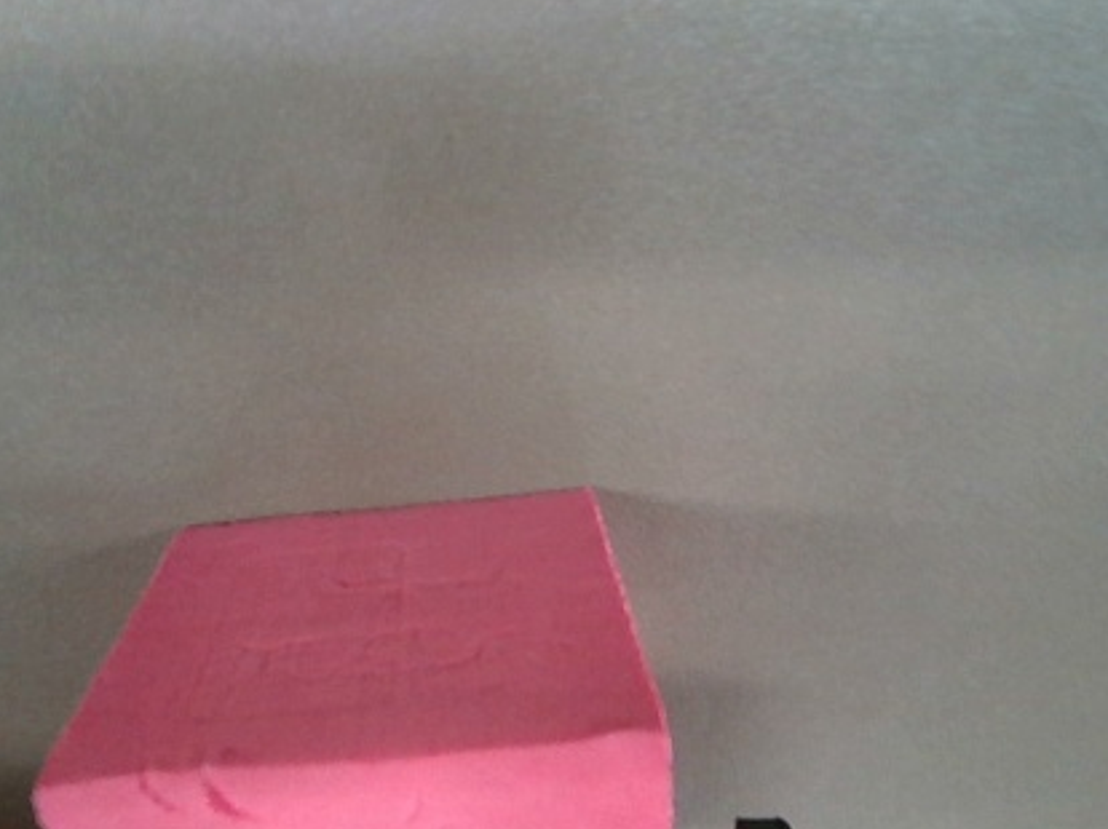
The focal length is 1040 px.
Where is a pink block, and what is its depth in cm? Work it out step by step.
Pixel: (351, 795)
Endpoints: (36, 802), (670, 796)
Apparent size = √((670 − 36)² + (802 − 796)²) = 634 px
Real size ≈ 6.0 cm
Depth = focal length × real size / apparent size = 1040 × 6.0 / 634 = 9.8 cm
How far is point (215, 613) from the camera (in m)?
0.126
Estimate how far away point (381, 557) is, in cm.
13.6
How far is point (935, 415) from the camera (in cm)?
14.8
